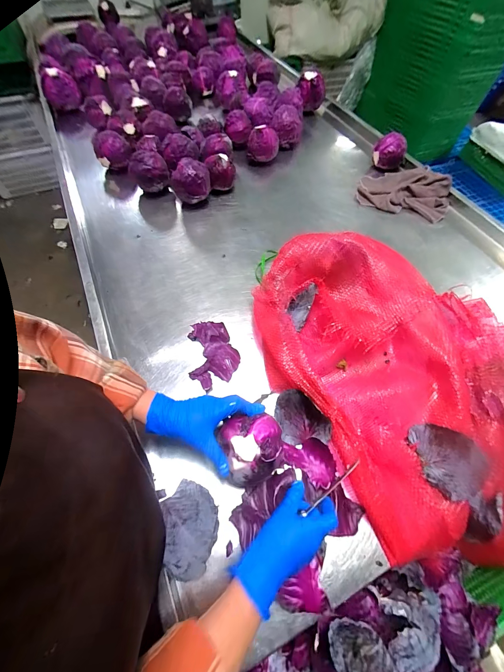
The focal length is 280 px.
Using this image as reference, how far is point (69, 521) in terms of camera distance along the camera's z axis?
189 mm

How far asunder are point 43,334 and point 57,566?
258mm

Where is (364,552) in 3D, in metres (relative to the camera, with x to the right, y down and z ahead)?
(0.176, 0.337, 0.430)

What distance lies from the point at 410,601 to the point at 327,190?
40.97 inches

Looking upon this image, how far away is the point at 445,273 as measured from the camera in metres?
0.756

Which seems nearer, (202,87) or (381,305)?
(381,305)

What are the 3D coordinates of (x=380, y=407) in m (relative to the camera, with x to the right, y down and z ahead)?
(0.243, 0.135, 0.522)

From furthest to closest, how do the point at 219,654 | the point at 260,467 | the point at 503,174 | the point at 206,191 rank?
the point at 503,174, the point at 206,191, the point at 260,467, the point at 219,654

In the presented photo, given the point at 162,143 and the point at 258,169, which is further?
the point at 258,169

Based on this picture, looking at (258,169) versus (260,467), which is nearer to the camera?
(260,467)

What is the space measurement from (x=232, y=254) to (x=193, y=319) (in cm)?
22.9

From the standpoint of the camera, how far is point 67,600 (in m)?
0.173

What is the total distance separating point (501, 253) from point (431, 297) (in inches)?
15.41

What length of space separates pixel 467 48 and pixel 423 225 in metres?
1.698

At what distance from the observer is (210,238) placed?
2.551ft

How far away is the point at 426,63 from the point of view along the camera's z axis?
5.582 ft

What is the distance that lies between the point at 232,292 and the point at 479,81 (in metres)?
2.419

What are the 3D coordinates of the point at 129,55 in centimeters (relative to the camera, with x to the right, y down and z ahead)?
(-44.5, -101.8, 100.3)

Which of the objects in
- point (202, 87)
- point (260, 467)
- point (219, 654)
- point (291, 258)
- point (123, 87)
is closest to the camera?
point (219, 654)

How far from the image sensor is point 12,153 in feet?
4.669

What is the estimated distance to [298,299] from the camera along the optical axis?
0.611 m

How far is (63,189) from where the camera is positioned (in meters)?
0.748

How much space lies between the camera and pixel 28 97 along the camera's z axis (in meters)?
1.271
